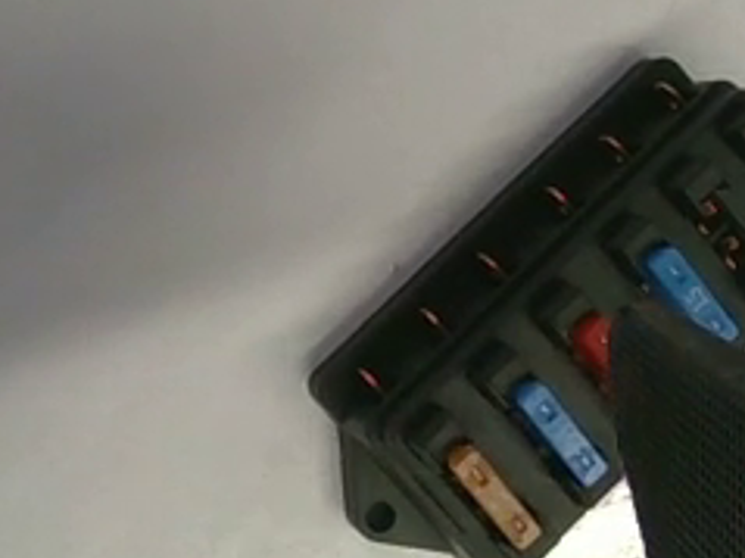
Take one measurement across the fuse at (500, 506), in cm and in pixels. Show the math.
Real span ≈ 2.1 cm
Opposite edges: (452, 447), (532, 544)
Span in the image = √((532 − 452)² + (544 − 447)²) = 126 px
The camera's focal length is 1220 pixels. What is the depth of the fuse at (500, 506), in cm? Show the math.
Distance from the camera = focal length × real span ÷ span in the image = 1220 × 2.1 ÷ 126 = 20.3 cm
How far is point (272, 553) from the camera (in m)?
0.227
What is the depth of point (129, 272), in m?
0.223
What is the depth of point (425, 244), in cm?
23.4
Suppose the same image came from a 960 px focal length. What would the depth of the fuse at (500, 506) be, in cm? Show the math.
Distance from the camera = focal length × real span ÷ span in the image = 960 × 2.1 ÷ 126 = 16.0 cm
